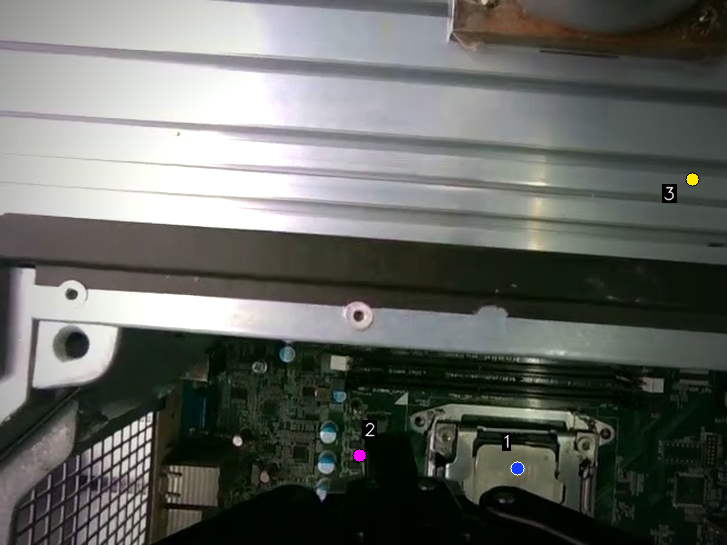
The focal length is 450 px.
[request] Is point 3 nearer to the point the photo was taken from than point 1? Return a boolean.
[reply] false
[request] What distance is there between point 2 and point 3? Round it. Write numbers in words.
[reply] twenty-four centimetres
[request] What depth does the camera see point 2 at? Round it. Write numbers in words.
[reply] twenty-two centimetres
